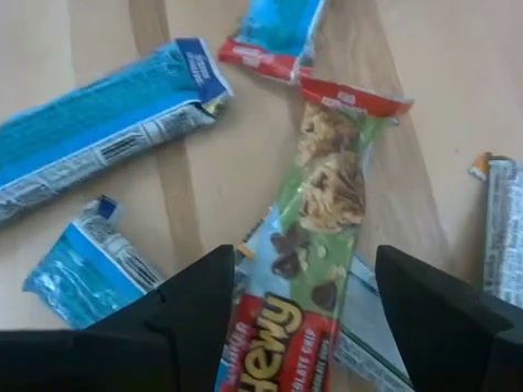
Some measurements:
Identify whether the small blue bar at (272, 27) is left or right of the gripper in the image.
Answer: Pretty sure it's left.
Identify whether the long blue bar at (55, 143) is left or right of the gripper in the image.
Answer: Pretty sure it's left.
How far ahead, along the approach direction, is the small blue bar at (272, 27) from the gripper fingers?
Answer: Approx. 5.5 cm.
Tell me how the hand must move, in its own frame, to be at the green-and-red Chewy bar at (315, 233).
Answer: 0.2 cm to the right, 0.8 cm up and 0.1 cm forward in the gripper frame.
